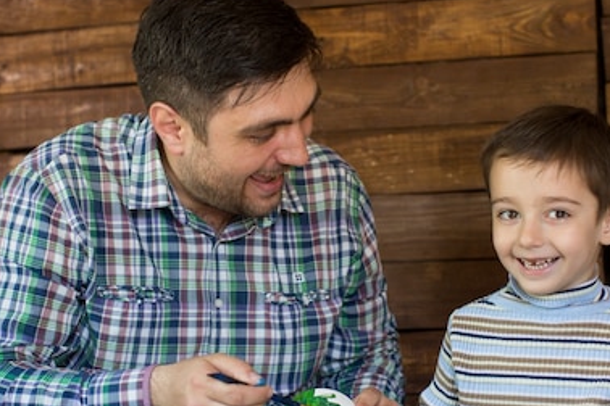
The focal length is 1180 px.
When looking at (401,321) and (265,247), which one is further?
(401,321)

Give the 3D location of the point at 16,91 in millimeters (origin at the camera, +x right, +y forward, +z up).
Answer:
(-693, 2869, 269)

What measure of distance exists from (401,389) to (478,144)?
25.5 inches

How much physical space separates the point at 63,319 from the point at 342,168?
0.66 m

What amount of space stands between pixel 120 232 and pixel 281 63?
0.42 metres

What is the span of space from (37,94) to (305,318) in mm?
1019

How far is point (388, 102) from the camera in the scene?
8.81 feet

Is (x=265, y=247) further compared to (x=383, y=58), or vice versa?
(x=383, y=58)

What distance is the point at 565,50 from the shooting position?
2.61m

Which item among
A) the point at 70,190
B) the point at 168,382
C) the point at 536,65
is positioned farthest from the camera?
the point at 536,65

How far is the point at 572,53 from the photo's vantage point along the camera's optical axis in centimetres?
260

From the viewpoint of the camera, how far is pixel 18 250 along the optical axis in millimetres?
2015

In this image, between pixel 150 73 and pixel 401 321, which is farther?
pixel 401 321

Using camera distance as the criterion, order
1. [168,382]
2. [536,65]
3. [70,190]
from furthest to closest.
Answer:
[536,65] > [70,190] > [168,382]

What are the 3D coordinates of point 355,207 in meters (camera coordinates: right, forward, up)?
(0.10, 2.36, -0.01)

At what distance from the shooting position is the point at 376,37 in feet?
8.84

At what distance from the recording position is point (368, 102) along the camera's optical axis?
2695mm

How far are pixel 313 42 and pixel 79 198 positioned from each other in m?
0.50

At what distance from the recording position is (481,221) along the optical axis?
8.60 feet

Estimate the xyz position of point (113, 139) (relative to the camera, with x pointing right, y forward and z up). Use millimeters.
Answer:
(-360, 2241, 120)

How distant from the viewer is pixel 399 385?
2.25 meters

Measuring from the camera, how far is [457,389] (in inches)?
79.7

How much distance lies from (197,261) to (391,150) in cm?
67
